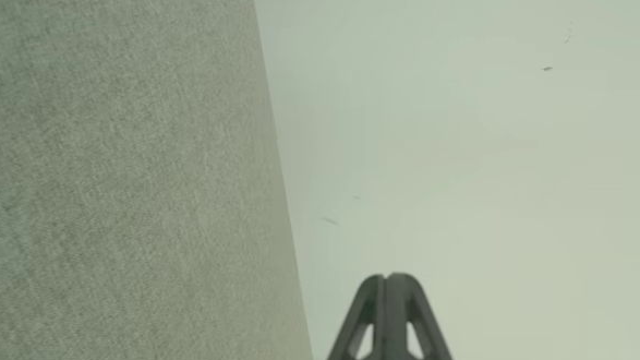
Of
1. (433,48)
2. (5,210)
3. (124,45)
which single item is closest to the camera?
(5,210)

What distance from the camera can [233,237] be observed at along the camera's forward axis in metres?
0.35

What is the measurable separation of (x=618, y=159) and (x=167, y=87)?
1.545 ft

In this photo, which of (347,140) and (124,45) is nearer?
(124,45)

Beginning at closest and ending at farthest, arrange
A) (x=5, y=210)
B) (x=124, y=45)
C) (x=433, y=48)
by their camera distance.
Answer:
1. (x=5, y=210)
2. (x=124, y=45)
3. (x=433, y=48)

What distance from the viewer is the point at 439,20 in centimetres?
56.1

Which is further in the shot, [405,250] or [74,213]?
[405,250]

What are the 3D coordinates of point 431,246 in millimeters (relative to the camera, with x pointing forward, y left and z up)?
(632, -136, -79)

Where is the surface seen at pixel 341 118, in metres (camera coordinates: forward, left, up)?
(0.616, -0.027, 0.067)

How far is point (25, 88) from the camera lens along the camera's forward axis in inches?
7.24

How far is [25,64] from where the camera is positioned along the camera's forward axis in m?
0.18

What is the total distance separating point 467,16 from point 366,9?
4.01 inches

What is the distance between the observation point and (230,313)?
0.34m

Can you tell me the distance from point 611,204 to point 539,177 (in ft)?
0.28

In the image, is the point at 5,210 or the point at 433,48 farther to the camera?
the point at 433,48

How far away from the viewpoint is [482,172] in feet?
1.94

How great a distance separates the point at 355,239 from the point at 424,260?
8.9 centimetres

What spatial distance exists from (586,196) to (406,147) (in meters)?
0.21

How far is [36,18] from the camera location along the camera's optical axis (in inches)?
7.55

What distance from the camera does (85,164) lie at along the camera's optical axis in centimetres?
20.9

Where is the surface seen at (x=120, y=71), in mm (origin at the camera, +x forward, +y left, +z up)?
(237, 81, 43)

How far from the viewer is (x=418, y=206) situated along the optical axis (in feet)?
2.04

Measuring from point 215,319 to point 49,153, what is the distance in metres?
0.15
